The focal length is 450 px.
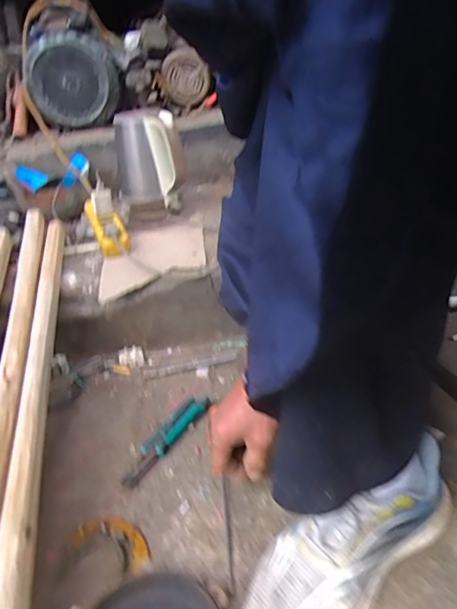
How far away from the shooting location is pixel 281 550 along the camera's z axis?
0.448 meters

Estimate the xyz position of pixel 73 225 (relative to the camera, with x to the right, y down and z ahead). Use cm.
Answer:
(-35.6, -18.2, 102.5)

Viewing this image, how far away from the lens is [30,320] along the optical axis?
0.741m

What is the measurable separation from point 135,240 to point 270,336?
68.7 cm

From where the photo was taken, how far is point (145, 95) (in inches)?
49.94

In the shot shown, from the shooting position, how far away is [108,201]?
942 millimetres

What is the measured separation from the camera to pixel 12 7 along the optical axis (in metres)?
2.106

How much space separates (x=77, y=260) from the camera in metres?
0.907

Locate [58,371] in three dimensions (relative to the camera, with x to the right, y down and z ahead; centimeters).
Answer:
(-31.4, 12.4, 82.9)

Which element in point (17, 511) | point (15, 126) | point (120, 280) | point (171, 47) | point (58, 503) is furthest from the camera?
point (171, 47)

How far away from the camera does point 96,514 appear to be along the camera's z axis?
56.4 centimetres

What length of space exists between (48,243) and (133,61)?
27.46 inches

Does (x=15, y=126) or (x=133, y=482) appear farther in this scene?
(x=15, y=126)

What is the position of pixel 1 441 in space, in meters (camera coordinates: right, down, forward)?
(-0.286, 0.173, 0.565)

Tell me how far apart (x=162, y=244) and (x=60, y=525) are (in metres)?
0.552

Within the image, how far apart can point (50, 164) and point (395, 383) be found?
111.8 cm

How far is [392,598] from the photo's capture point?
0.446m

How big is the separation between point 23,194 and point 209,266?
0.501 meters

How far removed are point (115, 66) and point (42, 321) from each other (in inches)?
36.10

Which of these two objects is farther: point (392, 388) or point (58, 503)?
point (58, 503)

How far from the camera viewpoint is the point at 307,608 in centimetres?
39.5

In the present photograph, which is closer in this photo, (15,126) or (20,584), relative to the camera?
(20,584)

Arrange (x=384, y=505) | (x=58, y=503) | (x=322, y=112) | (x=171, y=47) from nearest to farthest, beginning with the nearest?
(x=322, y=112) < (x=384, y=505) < (x=58, y=503) < (x=171, y=47)
